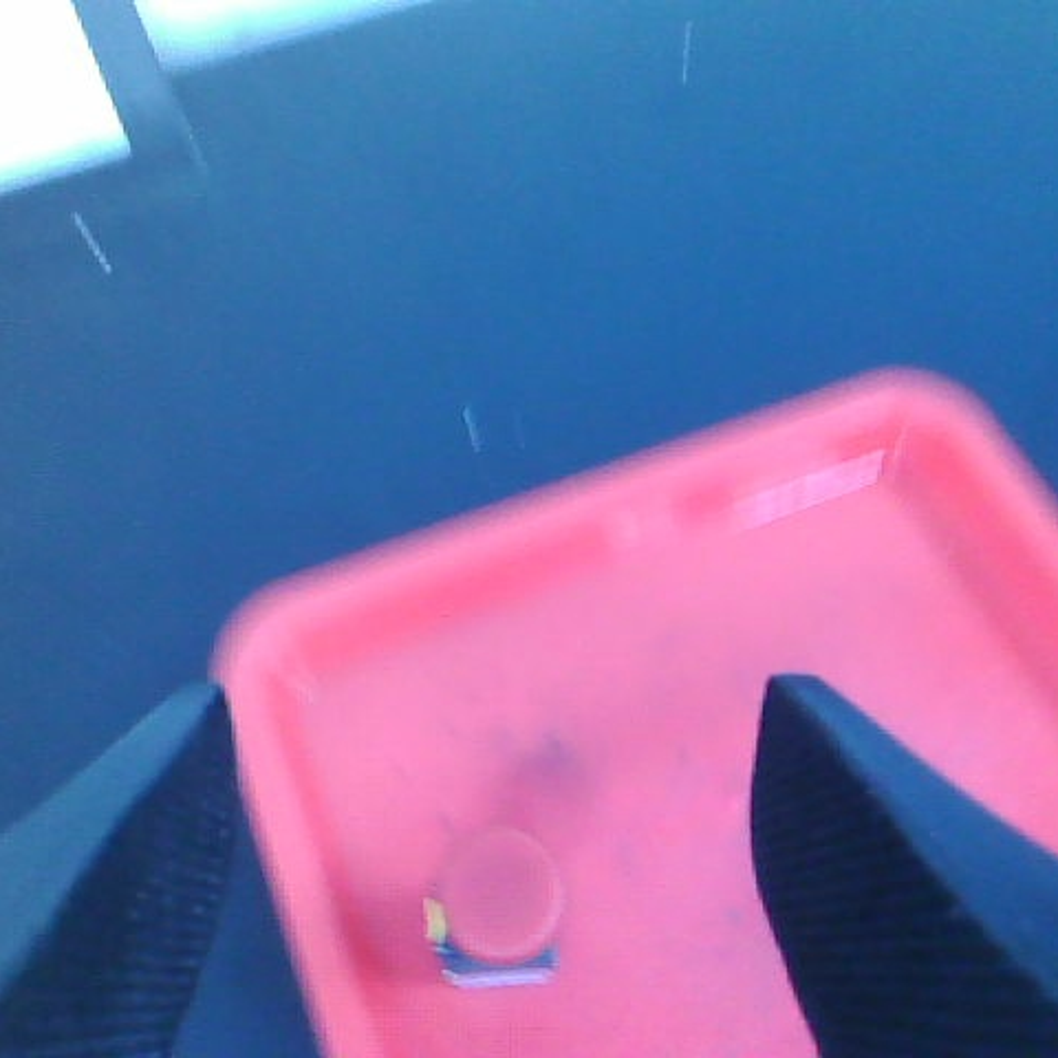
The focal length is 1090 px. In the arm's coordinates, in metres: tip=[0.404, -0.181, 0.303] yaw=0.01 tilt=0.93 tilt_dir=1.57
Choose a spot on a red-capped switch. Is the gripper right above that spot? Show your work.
Red-capped switch: pixel (499, 904)
Where the gripper would land: (470, 1023)
Error right in the image ≈ 0.007 m
Error up in the image ≈ 0.025 m
Image right, in the arm's axes = (cos(yaw), sin(yaw)) = (cos(0.01), sin(0.01)) = (1.000, 0.010)
Image up, in the arm's axes = (-sin(yaw), cos(yaw)) = (-0.010, 1.000)
Move = error right × image right + error up × image up = 0.007 × (1.000, 0.010) + 0.025 × (-0.010, 1.000) = (0.007, 0.025) m
New position = tip + move = (0.404, -0.181) + (0.007, 0.025) = (0.411, -0.156) m
Distance to move = √(0.007² + 0.025²) = 0.026 m
Lined up (within 0.02 m)? 0.026 ≥ 0.02, so no
